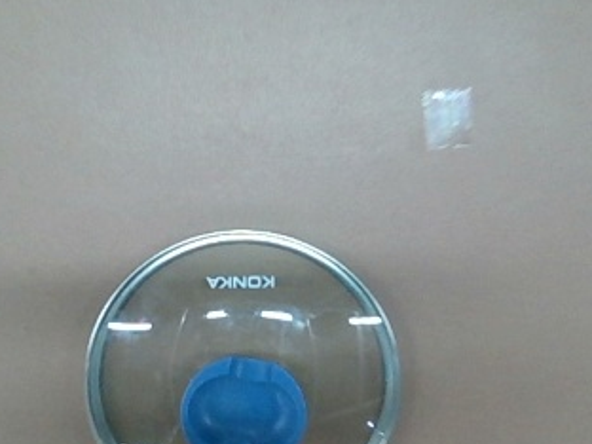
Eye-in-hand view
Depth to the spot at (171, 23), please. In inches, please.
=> 15.0
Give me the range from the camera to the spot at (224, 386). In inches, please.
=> 14.3
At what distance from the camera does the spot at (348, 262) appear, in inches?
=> 15.6
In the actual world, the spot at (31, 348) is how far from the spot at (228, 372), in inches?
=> 4.5
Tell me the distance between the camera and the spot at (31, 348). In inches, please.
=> 15.4
